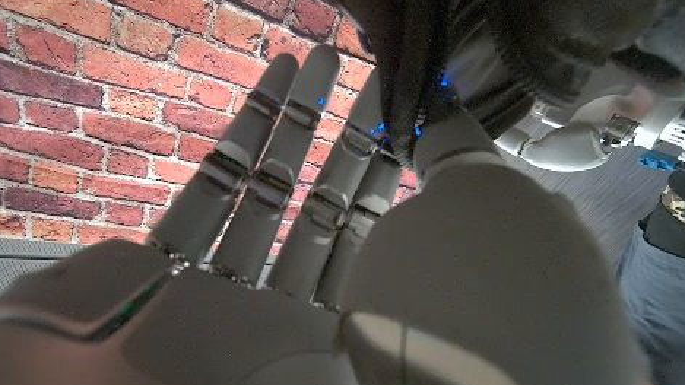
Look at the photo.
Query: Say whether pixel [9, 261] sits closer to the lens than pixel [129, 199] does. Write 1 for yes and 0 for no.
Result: 0
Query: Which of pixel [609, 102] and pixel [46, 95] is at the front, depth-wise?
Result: pixel [609, 102]
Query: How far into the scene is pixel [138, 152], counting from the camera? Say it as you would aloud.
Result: seventy centimetres
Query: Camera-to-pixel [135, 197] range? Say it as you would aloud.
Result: seventy-five centimetres
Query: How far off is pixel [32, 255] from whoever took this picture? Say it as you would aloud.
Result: one hundred twenty-nine centimetres
